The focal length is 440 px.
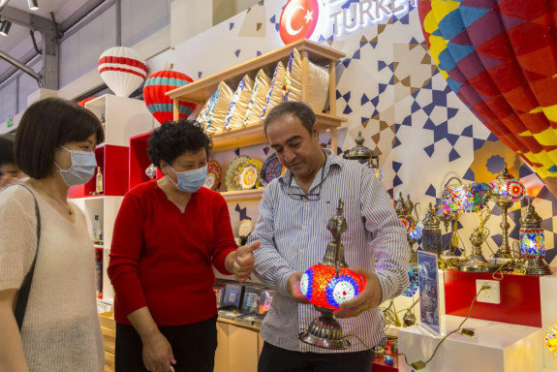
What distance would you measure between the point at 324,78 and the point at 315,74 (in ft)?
0.27

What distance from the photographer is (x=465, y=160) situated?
2.31 metres

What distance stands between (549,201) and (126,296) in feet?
6.32

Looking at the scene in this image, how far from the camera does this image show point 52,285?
99 centimetres

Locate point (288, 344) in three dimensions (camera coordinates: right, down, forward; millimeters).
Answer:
(31, 499, 1366)

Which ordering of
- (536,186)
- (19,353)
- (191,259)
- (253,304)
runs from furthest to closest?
1. (253,304)
2. (536,186)
3. (191,259)
4. (19,353)

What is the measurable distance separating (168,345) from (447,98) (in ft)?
6.20

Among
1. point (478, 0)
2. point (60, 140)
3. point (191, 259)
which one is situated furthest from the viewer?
point (191, 259)

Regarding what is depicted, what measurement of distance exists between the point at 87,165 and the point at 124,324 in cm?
71

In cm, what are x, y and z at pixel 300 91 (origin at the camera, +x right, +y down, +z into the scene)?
(14, -58, 270)

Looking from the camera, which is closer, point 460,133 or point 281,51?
point 460,133

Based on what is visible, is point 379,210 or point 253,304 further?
point 253,304

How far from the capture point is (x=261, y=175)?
3.23 metres

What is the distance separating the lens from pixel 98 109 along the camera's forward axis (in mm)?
4832

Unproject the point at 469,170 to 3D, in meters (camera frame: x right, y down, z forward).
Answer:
(1.01, -0.08, 2.30)

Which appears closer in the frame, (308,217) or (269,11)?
(308,217)

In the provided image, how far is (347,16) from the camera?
2928mm

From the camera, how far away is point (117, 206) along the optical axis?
4.52 m

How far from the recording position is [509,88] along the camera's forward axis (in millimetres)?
1392

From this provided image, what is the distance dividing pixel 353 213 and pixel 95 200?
4.08 meters

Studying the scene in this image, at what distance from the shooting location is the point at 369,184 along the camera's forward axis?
1.39 m

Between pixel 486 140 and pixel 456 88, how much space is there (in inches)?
30.0

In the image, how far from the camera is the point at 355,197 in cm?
139
